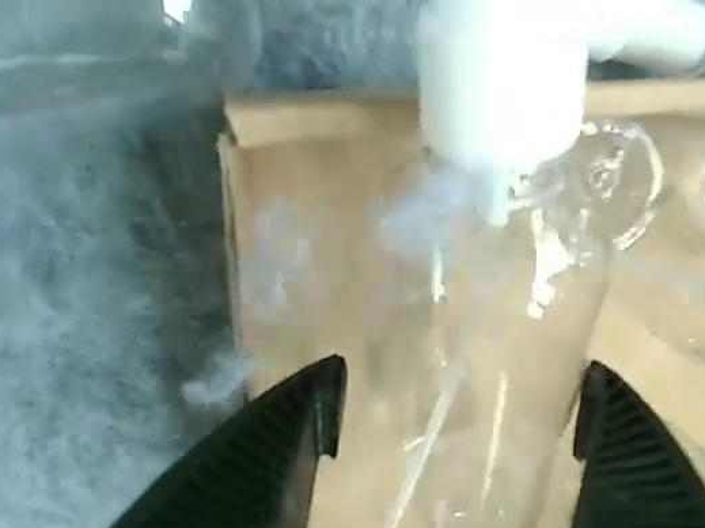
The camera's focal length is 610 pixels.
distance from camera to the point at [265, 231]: 14cm
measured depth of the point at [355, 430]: 16cm
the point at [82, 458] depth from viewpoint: 15cm
